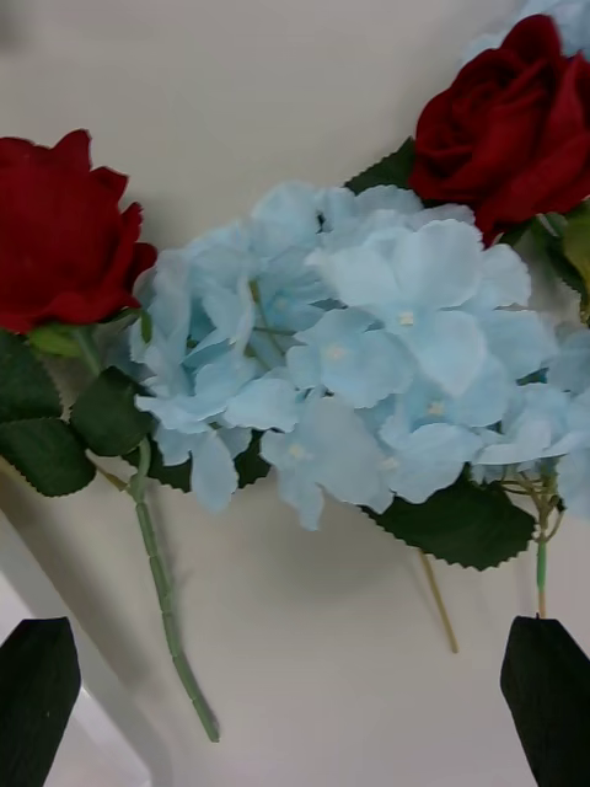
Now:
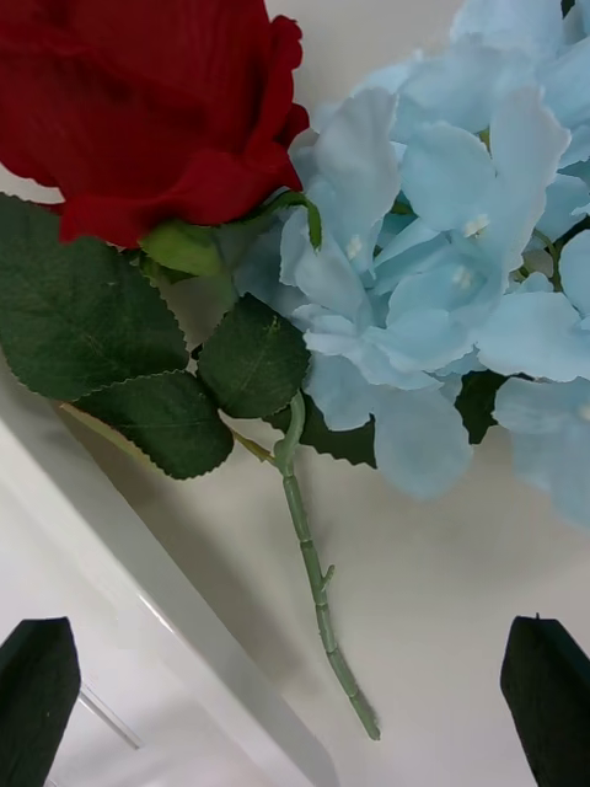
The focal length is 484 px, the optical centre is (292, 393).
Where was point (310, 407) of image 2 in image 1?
[155, 450]
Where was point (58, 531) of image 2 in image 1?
out of view
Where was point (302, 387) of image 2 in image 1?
[151, 435]
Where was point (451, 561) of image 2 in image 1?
[274, 578]
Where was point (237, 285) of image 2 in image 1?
[106, 361]
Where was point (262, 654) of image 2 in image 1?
[117, 660]
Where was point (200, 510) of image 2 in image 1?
[71, 531]
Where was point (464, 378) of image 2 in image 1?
[251, 431]
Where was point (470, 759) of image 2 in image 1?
[297, 759]
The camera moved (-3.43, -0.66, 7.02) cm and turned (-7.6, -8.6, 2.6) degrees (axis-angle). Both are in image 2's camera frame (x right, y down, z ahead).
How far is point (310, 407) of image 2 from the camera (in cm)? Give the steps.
In image 1: (155, 450)
Lens distortion: small
Corrected for the turn = (155, 450) rotated by (7.6, 8.6, -2.6) degrees = (233, 389)
Shift in x = 233 − 310 = -77 px
Pixels from centre = 233 − 292 = -59 px
Depth = (focal length × move right − pixels from centre × move ahead) ÷ shift = (484 × (-3.43) − (-59) × 7.02) ÷ (-77) = (-1660.12 − (-414.18)) ÷ (-77) = -1245.94 ÷ (-77) = 16.2 cm
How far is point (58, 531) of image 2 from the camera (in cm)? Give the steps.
In image 1: out of view, so can't triangulate
Depth ≈ 14.5 cm
